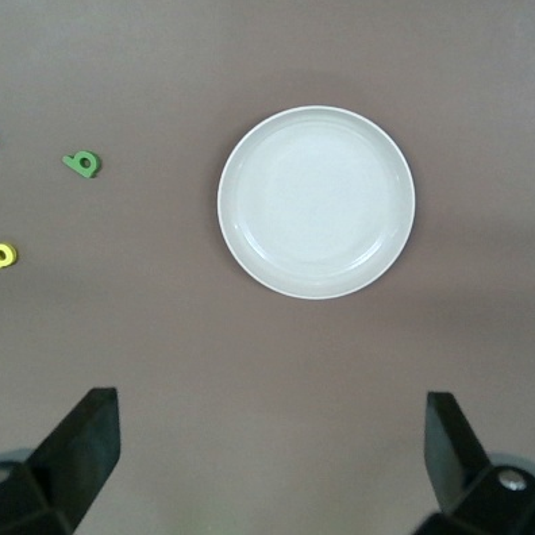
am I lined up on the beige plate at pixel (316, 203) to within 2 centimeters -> no
